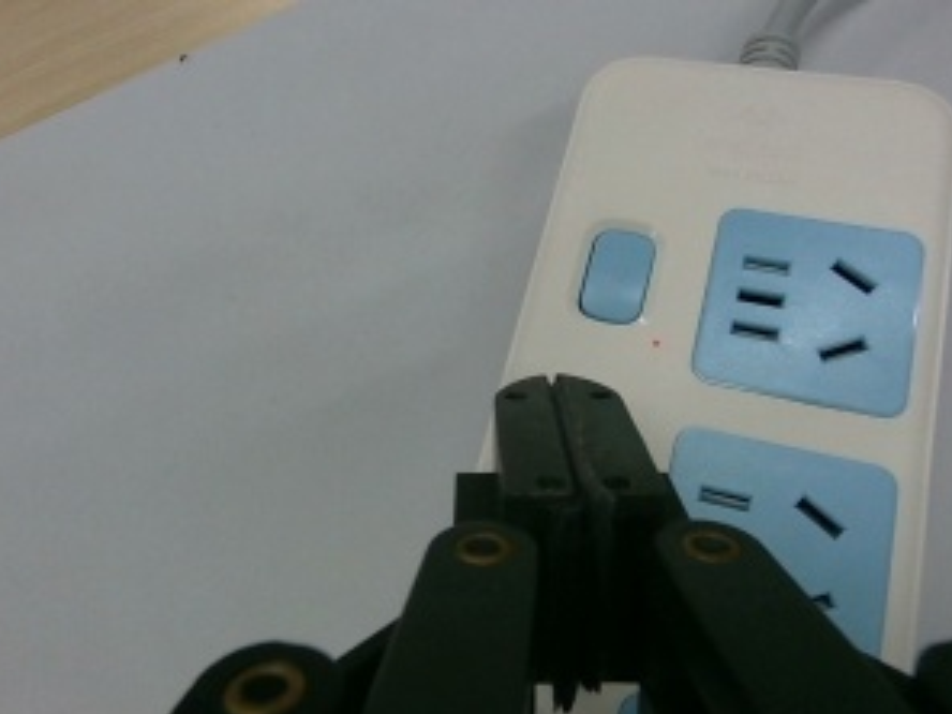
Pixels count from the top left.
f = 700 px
If I push the blue switch from its left side, will it move toward the centre or away from the centre of the photo?
A. away from the centre
B. toward the centre
-> A.
In the camera's view, should the gripper head left or right to get from the blue switch to the strip?
A. right
B. left
-> A.
